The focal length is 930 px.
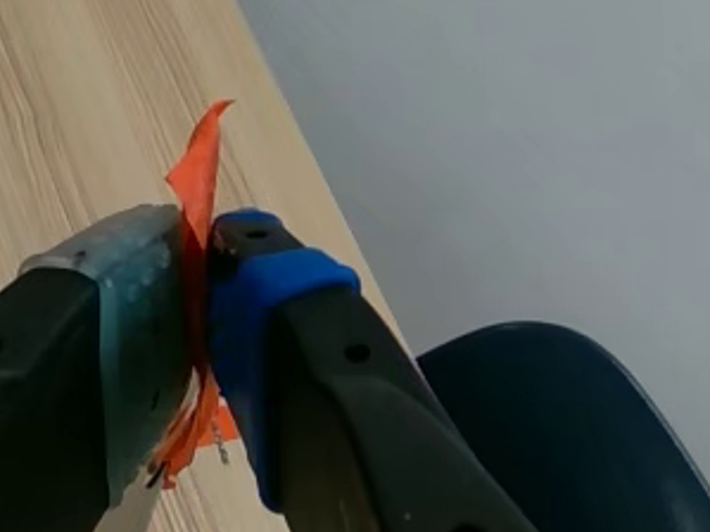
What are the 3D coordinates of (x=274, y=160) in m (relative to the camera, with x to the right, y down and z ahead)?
(-0.057, -0.074, 0.645)

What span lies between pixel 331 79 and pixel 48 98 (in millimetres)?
553

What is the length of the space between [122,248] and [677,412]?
4.870ft

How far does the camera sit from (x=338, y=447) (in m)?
0.081

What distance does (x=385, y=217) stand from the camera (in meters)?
1.216

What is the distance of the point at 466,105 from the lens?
3.542ft

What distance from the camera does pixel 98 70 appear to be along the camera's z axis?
1.927 ft

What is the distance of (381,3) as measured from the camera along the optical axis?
3.249 feet

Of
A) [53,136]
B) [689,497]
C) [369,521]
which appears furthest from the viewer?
[689,497]

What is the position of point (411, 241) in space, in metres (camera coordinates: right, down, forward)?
(0.073, -0.034, 1.243)

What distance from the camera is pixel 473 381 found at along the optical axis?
639mm

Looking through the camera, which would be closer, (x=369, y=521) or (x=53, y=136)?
(x=369, y=521)

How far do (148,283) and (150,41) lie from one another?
0.559 metres

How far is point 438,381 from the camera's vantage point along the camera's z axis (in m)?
0.650

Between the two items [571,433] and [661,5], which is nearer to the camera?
[571,433]

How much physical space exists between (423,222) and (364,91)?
0.220m

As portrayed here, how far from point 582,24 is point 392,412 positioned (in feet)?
3.222

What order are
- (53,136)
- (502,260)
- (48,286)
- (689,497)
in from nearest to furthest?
(48,286) → (53,136) → (689,497) → (502,260)

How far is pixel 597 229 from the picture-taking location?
1.208m

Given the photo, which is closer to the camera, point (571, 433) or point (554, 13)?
point (571, 433)

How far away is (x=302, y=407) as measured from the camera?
3.67 inches

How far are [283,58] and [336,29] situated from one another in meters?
0.071

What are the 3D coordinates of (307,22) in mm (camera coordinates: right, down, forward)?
(-53, -268, 1012)
